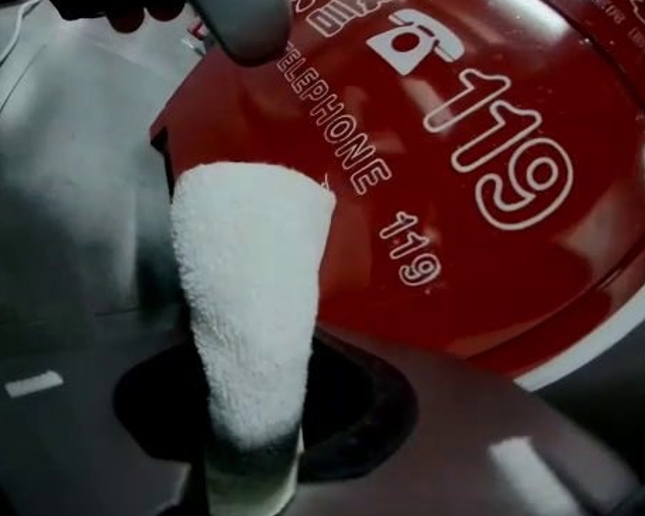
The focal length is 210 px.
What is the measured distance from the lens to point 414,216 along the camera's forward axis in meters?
0.088

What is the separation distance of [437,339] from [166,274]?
0.663 feet

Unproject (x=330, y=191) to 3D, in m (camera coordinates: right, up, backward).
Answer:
(0.004, 0.032, -0.100)

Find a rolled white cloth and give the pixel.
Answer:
(245, 271)

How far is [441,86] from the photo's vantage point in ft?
0.250

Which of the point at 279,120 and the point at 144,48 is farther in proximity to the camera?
the point at 144,48

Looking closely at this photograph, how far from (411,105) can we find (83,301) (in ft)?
0.781

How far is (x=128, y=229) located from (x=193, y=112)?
125 mm

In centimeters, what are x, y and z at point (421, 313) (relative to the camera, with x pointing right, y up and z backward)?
(4.2, -2.4, -9.1)

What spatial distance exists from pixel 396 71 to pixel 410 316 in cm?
11.4

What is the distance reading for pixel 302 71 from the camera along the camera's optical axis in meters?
0.098

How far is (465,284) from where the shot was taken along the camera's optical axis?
0.276 ft

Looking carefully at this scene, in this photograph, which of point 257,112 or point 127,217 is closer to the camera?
point 257,112

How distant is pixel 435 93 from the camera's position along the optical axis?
0.078 metres

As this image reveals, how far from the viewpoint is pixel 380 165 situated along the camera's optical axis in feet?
0.298

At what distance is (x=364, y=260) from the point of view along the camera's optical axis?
0.098 meters

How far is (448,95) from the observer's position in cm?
7.6

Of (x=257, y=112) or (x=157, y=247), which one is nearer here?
(x=257, y=112)
